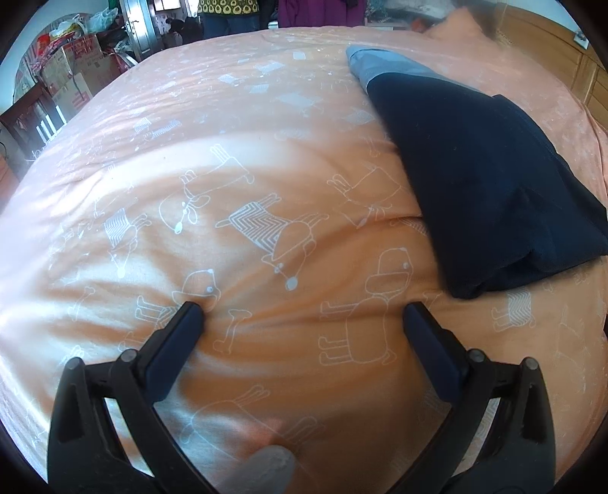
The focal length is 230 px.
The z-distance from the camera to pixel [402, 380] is 0.082 m.
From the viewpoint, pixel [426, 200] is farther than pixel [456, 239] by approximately 0.022 m.
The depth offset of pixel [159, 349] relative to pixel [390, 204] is -0.060 m.
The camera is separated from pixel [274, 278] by 0.106 m.
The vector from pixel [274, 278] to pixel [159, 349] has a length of 0.059 m.
